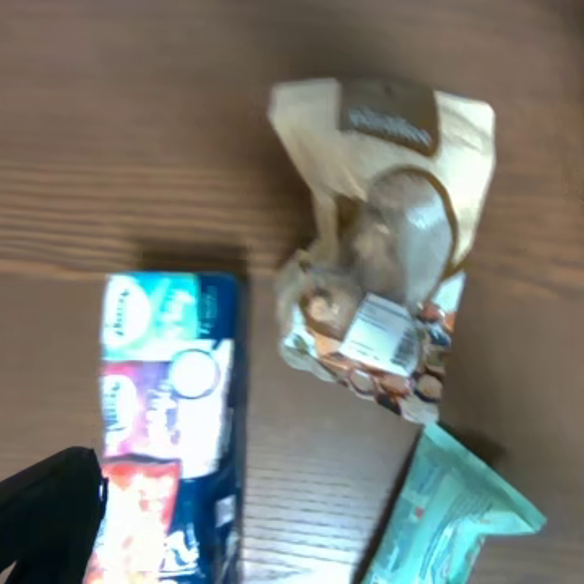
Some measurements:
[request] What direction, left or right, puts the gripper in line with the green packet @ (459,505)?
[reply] Right for the green packet @ (459,505).
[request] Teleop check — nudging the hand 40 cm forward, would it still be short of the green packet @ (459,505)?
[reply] No
